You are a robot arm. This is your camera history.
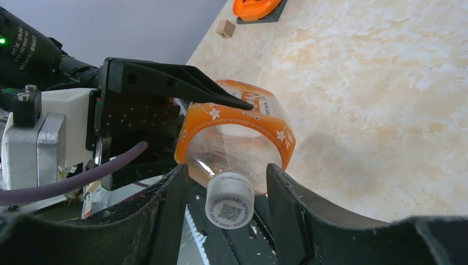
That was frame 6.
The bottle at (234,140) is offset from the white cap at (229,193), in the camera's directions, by 3 mm to the right, 29 mm up and 44 mm forward.
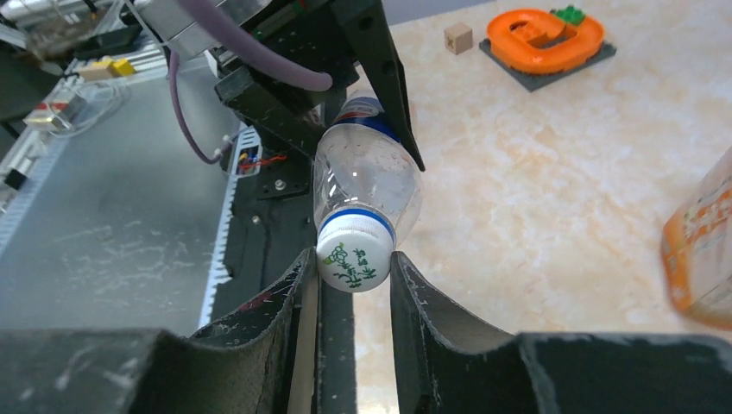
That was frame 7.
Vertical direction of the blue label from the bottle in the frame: up
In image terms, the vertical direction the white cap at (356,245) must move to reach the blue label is up.
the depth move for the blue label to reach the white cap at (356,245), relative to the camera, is closer
